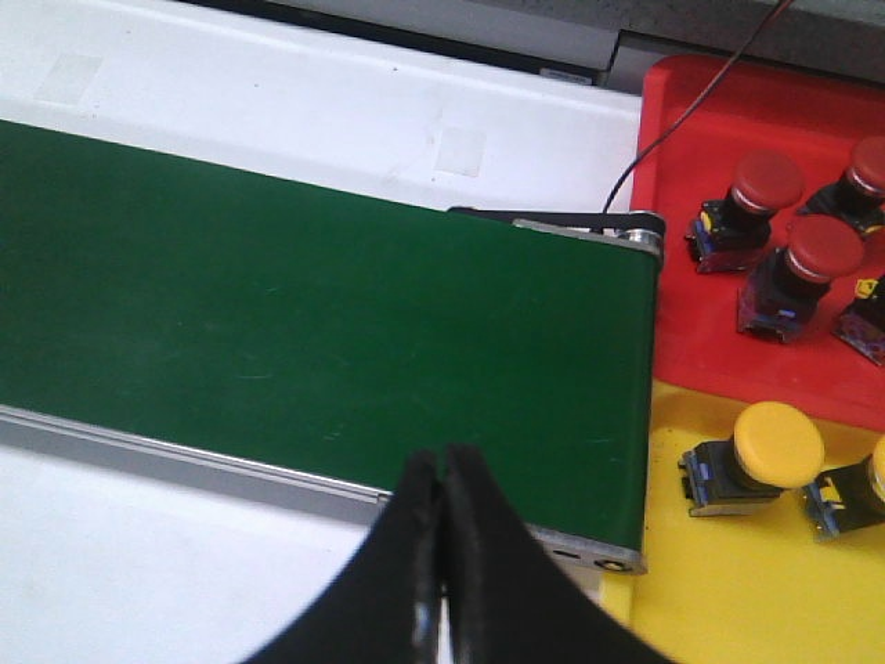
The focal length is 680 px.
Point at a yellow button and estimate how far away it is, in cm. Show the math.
Pixel: (779, 443)
Edge pixels: (736, 444), (823, 444)
Apparent size = 823 − 736 = 87 px
True size ≈ 3.7 cm
Distance from the camera = focal length × true size ÷ apparent size = 680 × 3.7 ÷ 87 = 28.9 cm
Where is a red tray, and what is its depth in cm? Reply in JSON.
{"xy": [804, 116], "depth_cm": 47.2}
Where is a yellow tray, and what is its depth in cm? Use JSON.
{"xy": [736, 588], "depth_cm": 33.8}
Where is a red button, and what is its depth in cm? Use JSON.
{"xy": [769, 180], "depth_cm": 36.4}
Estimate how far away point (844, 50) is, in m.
0.421
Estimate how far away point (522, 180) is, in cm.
45.7
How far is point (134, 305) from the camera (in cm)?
31.9
